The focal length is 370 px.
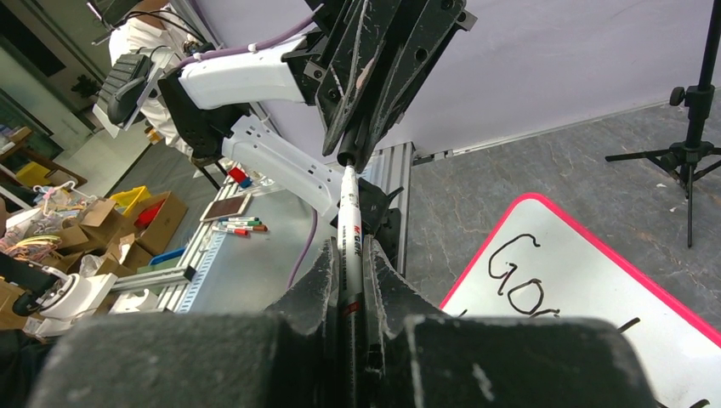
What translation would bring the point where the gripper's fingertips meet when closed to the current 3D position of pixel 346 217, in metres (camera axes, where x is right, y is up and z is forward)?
(-0.003, 0.012, 0.002)

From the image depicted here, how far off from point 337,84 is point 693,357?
26.9cm

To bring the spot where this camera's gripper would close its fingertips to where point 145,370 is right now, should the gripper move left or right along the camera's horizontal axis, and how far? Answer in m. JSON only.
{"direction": "left", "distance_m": 0.017}

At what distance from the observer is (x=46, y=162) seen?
406.7 centimetres

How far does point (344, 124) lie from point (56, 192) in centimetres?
334.9

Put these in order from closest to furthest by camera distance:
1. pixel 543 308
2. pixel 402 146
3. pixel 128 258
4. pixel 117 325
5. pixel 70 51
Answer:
pixel 117 325 → pixel 543 308 → pixel 402 146 → pixel 128 258 → pixel 70 51

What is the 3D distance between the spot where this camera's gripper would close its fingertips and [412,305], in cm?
7.2

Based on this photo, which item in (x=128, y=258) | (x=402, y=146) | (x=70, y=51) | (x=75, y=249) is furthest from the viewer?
(x=70, y=51)

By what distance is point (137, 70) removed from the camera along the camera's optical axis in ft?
2.33

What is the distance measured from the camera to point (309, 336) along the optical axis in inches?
1.60

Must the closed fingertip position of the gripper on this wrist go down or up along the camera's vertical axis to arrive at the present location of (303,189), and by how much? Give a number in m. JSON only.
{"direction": "up", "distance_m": 0.039}

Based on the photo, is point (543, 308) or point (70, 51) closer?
point (543, 308)

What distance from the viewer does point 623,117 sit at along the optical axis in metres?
0.64

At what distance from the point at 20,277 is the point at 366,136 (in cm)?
99.9

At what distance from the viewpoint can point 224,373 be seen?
1.21 inches

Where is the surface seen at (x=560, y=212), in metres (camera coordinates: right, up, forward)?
(0.169, -0.006, 0.307)

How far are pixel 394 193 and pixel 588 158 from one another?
32.9 centimetres

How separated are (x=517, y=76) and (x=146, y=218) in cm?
274.4

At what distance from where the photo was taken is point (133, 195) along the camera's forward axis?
2.93m

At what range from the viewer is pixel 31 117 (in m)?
4.08

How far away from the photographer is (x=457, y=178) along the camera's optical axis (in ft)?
2.31

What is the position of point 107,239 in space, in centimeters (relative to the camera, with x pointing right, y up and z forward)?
(-168.4, -22.8, 244.4)

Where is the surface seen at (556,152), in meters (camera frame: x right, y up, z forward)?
(0.349, 0.093, 0.646)

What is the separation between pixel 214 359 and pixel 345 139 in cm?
18.0

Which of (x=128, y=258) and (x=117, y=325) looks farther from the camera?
(x=128, y=258)

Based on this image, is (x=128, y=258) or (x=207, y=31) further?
(x=128, y=258)

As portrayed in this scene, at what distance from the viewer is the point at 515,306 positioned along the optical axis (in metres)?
0.33
